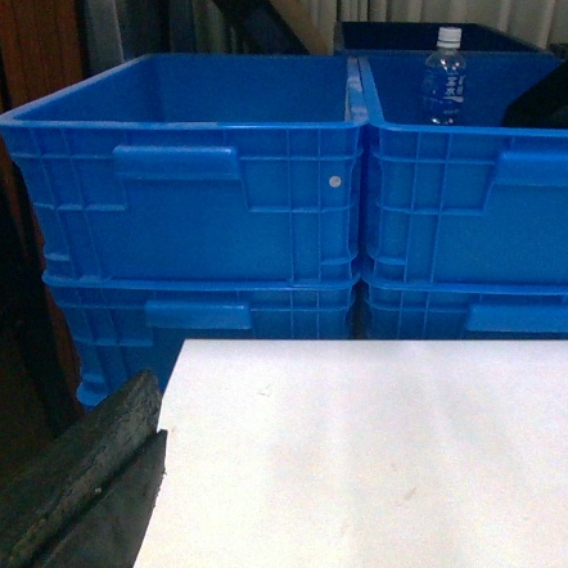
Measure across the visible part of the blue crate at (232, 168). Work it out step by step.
Actual size ~ 29.3 cm
Opposite edges: (18, 165), (358, 170)
Size in the image = sqrt((358 - 18)**2 + (170 - 165)**2) = 340 px
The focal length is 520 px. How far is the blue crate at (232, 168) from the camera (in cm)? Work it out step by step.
Depth = focal length * actual size / size in the image = 520 * 29.3 / 340 = 44.8 cm
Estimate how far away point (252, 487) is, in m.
0.37
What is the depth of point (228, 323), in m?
0.51
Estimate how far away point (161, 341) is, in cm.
53.1
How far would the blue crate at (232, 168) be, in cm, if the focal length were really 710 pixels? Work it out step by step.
Depth = focal length * actual size / size in the image = 710 * 29.3 / 340 = 61.2 cm
